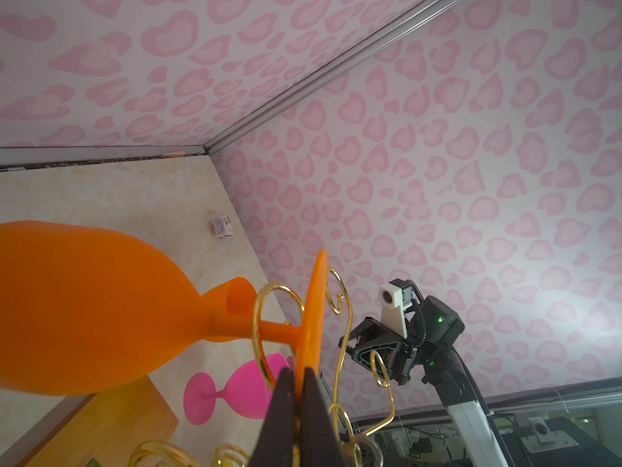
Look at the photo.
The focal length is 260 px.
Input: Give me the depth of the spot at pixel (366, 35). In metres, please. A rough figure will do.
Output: 0.60
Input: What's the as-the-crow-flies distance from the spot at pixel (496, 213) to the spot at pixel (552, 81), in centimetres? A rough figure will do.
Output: 28
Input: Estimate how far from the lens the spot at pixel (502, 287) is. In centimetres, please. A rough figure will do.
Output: 75
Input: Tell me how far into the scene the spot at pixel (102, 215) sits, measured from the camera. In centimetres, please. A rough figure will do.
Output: 39
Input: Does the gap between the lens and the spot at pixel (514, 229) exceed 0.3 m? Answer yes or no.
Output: Yes
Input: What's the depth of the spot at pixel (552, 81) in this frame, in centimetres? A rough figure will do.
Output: 61
